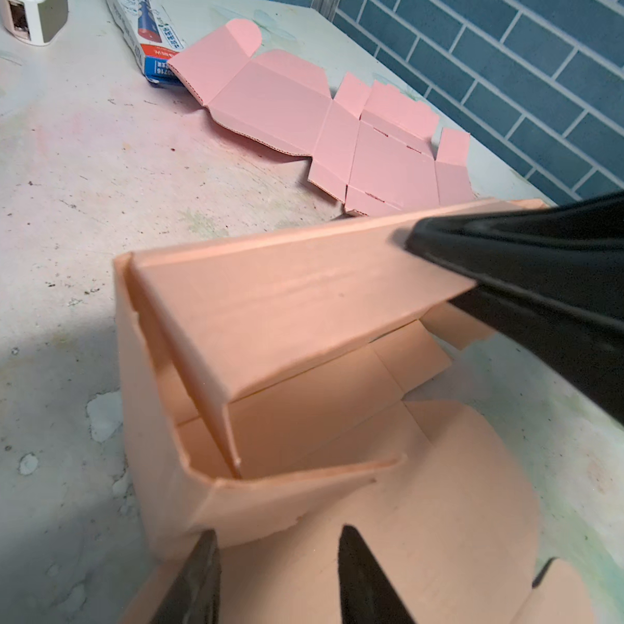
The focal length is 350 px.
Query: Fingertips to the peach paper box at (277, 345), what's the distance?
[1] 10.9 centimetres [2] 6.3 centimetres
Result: [2] 6.3 centimetres
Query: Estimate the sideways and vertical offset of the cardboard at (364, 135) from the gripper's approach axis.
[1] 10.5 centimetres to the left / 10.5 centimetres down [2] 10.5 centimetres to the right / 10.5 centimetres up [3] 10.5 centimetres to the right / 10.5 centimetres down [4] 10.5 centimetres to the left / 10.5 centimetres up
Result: [2] 10.5 centimetres to the right / 10.5 centimetres up
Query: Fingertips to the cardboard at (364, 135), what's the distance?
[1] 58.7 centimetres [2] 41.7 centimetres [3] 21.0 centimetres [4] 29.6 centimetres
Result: [2] 41.7 centimetres
